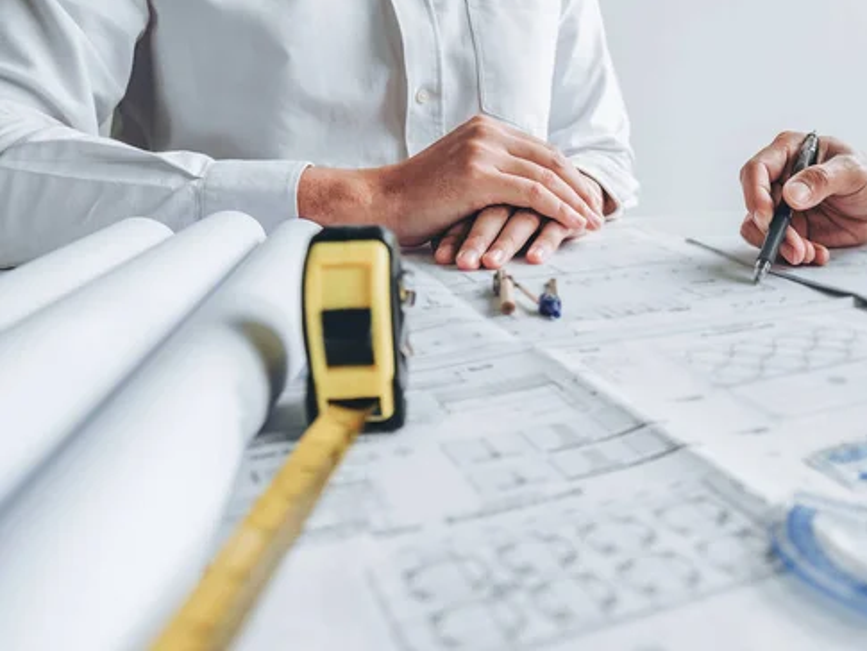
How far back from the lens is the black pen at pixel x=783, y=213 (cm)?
around 95.3cm

